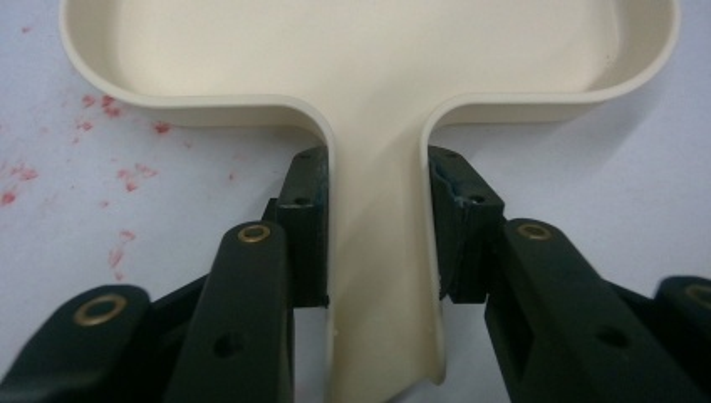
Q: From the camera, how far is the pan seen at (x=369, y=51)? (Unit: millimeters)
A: 112
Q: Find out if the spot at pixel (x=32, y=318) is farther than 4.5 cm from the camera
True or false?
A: true
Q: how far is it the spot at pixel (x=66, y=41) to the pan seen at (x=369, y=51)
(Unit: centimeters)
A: 8
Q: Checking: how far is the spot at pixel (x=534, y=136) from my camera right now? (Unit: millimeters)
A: 116
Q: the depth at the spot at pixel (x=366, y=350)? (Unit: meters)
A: 0.09
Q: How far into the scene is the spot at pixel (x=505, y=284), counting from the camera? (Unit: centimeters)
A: 7
